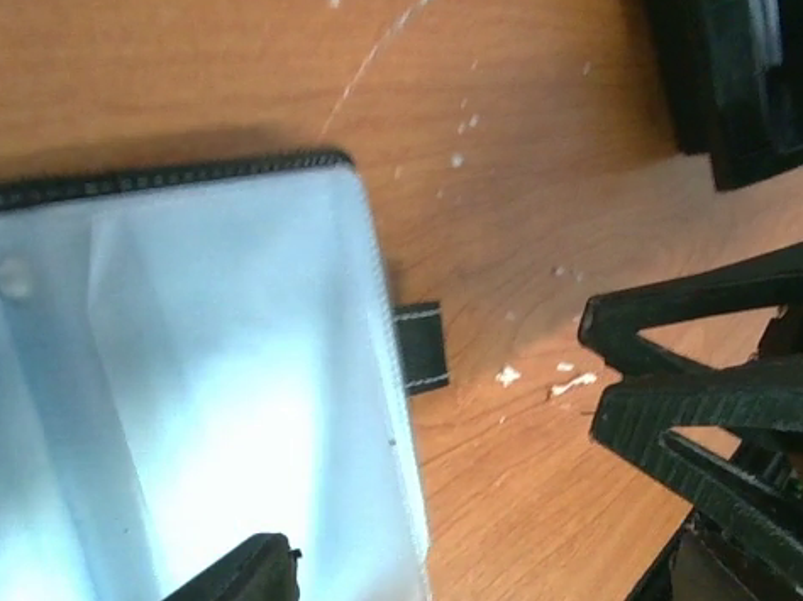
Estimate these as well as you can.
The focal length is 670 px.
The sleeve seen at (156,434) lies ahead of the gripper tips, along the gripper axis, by 0.029m.
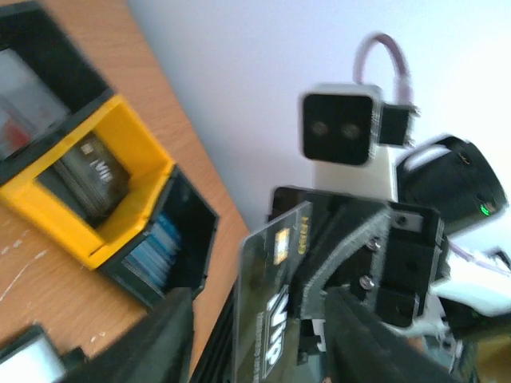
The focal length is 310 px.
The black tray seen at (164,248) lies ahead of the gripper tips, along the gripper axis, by 0.305m.
